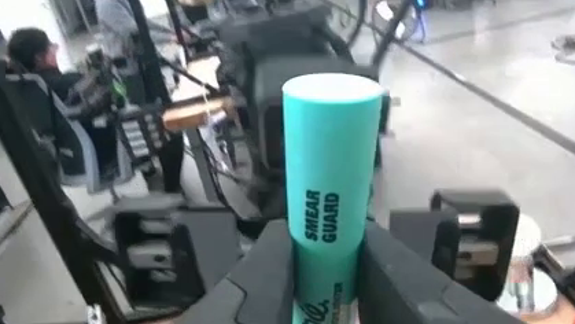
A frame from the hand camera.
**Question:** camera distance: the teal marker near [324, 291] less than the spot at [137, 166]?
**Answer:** yes

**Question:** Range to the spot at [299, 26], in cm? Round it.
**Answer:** approximately 27 cm

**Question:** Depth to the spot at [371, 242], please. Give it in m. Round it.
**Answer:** approximately 0.09 m

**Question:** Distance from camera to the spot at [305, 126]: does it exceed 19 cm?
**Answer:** no

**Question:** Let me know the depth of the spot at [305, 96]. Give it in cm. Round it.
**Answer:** approximately 8 cm

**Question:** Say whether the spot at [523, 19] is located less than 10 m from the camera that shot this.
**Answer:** yes

